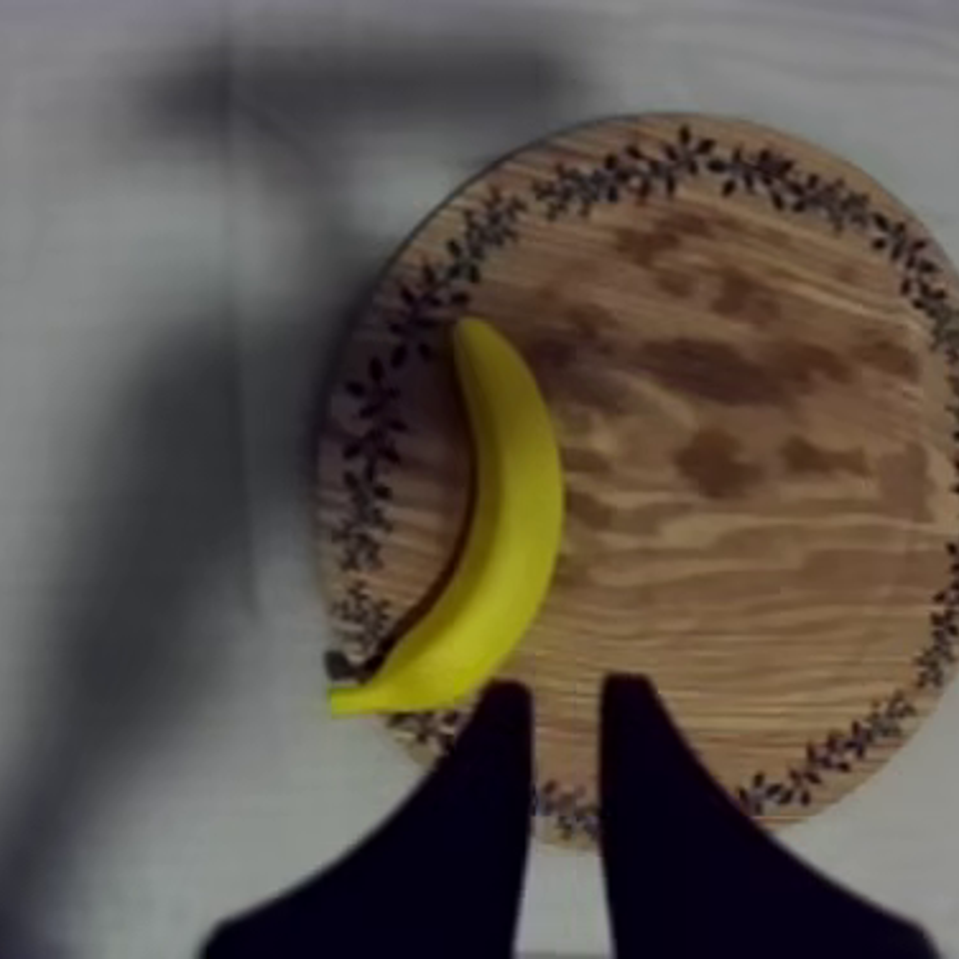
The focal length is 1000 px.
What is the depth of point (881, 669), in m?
0.420
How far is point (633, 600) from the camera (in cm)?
38.8
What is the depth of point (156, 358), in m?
0.325
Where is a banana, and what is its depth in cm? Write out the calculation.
Location: (496, 524)
Endpoints: (404, 715), (532, 374)
Size in the image = sqrt((532 - 404)^2 + (715 - 374)^2) = 364 px
Physical size ≈ 12.7 cm
Distance from the camera = focal length * physical size / size in the image = 1000 * 12.7 / 364 = 34.9 cm
